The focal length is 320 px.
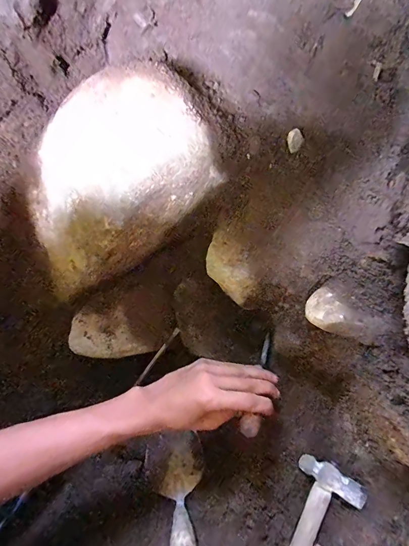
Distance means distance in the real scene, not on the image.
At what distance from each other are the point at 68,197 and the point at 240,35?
1.012ft

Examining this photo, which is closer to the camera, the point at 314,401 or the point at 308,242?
the point at 308,242

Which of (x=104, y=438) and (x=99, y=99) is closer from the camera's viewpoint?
(x=104, y=438)

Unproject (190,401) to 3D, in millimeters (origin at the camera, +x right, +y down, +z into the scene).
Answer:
(-16, 138, 342)

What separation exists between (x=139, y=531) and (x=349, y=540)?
11.16 inches

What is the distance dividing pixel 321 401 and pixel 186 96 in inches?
17.01

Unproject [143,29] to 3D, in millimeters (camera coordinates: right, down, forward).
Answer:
(-85, -339, 441)

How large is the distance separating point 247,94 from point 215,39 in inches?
3.18

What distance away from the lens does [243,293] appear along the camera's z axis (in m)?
0.42

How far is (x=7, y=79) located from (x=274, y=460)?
0.63 metres

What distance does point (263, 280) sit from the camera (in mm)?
405

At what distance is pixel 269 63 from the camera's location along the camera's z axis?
42.6 cm

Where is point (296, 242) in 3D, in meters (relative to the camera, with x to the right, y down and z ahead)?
(0.115, -0.038, 0.399)

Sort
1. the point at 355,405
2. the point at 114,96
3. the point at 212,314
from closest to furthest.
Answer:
the point at 114,96 → the point at 355,405 → the point at 212,314

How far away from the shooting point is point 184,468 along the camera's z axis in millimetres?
490

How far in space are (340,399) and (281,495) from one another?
147 millimetres

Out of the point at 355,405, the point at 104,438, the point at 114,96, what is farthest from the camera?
the point at 355,405

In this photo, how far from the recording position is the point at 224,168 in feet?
1.40

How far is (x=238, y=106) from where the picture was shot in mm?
456

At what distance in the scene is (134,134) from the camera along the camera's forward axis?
0.36 m

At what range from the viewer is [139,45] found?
459mm

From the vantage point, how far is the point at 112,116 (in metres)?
0.37

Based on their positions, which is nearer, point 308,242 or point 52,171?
point 308,242
